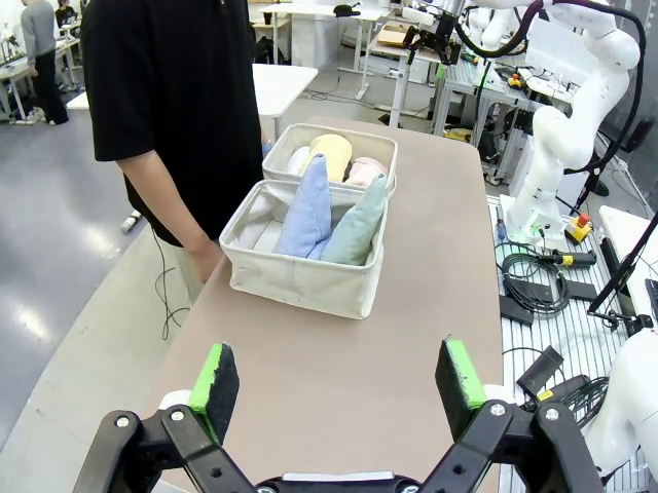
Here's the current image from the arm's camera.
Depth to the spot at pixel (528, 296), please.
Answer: Roughly 906 millimetres from the viewpoint.
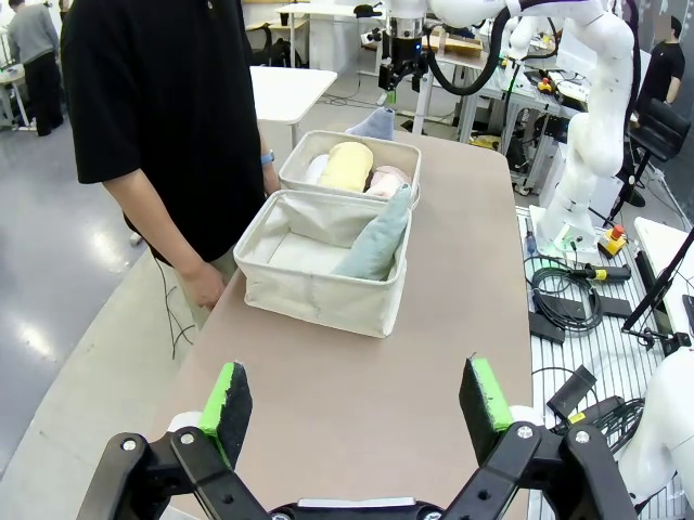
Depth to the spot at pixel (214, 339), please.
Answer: Roughly 660 millimetres from the viewpoint.
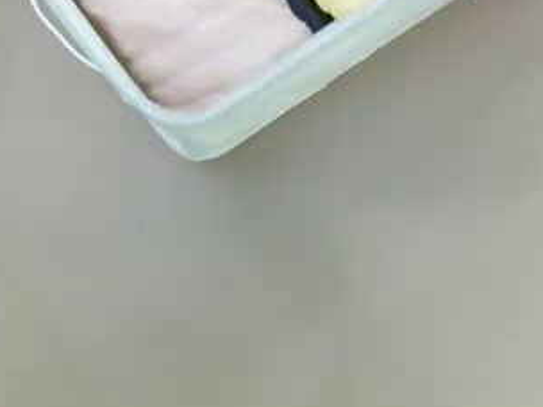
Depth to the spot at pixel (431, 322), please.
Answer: Roughly 439 millimetres from the viewpoint.
